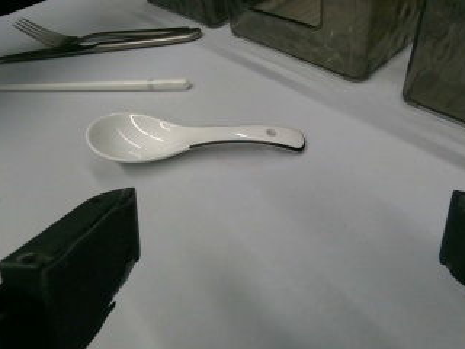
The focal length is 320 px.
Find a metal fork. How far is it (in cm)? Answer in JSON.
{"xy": [50, 38], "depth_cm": 35.5}
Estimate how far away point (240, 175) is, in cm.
18.4
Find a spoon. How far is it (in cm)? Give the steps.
Pixel: (130, 137)
Endpoints: (86, 138), (302, 138)
Size in pixels = 302 − 86 = 216 px
Actual size ≈ 13.2 cm
Distance from the camera = focal length × actual size / size in pixels = 320 × 13.2 / 216 = 19.6 cm
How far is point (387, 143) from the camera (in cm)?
18.0
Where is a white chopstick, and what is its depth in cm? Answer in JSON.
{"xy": [166, 83], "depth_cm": 25.6}
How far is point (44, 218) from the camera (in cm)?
18.7
